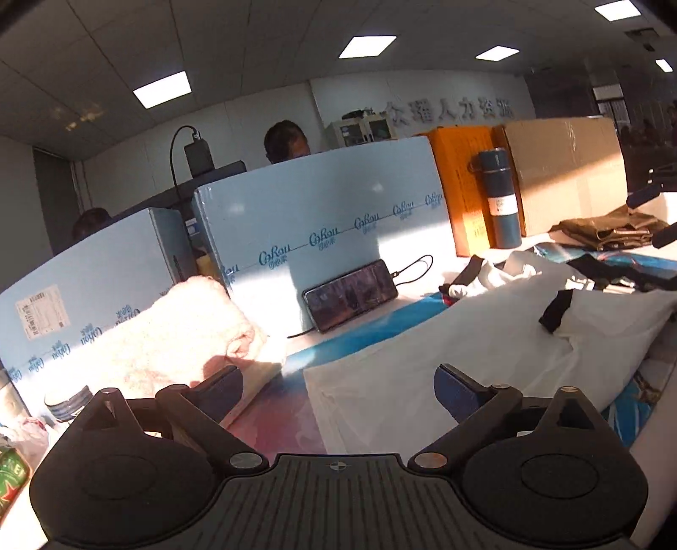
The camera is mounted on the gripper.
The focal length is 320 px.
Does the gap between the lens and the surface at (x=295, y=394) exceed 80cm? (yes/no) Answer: No.
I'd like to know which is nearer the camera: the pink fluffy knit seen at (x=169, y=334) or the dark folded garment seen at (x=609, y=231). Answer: The pink fluffy knit.
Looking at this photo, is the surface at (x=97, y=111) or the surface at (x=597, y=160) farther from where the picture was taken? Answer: The surface at (x=97, y=111).
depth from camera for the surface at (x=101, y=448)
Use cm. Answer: 5.2cm.
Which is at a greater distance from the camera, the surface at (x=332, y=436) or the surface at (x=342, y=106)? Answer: The surface at (x=342, y=106).
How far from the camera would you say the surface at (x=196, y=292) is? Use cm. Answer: 32.7cm.
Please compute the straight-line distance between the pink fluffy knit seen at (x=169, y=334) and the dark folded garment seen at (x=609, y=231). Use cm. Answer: 70.6cm.
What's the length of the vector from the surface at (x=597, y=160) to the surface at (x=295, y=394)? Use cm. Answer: 88.0cm.
